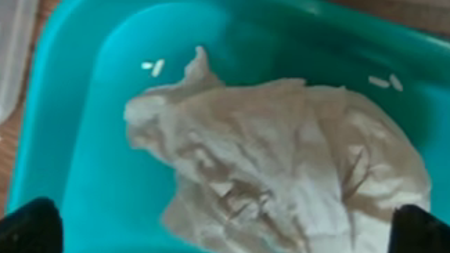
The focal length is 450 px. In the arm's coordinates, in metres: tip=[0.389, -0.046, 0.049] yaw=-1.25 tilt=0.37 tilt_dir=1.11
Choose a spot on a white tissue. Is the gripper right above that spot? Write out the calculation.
White tissue: pixel (295, 161)
Where the gripper would land: (228, 212)
Error right in the picture ~ 0.015 m
Error up in the picture ~ 0.012 m
Picture right, in the arm's axes = (cos(yaw), sin(yaw)) = (cos(-1.25), sin(-1.25)) = (0.315, -0.949)
Picture up, in the arm's axes = (-sin(yaw), cos(yaw)) = (0.949, 0.315)
Move = error right * picture right + error up * picture up = 0.015 * (0.315, -0.949) + 0.012 * (0.949, 0.315) = (0.016, -0.010) m
Goal = tip + move = (0.389, -0.046) + (0.016, -0.010) = (0.405, -0.056) m
Distance to move = sqrt(0.016**2 + (-0.010)**2) = 0.019 m
Lined up (within 0.02 m)? 0.019 < 0.02, so yes
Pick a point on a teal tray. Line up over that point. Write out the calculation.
Teal tray: pixel (165, 3)
Where the gripper would land: (228, 212)
Error right in the picture ~ -0.034 m
Error up in the picture ~ 0.043 m
Picture right, in the arm's axes = (cos(yaw), sin(yaw)) = (cos(-1.25), sin(-1.25)) = (0.315, -0.949)
Picture up, in the arm's axes = (-sin(yaw), cos(yaw)) = (0.949, 0.315)
Move = error right * picture right + error up * picture up = -0.034 * (0.315, -0.949) + 0.043 * (0.949, 0.315) = (0.030, 0.046) m
Goal = tip + move = (0.389, -0.046) + (0.030, 0.046) = (0.419, 0.000) m
Distance to move = sqrt(0.030**2 + 0.046**2) = 0.055 m
Lined up to begin with (within 0.02 m)? 0.055 >= 0.02, so no
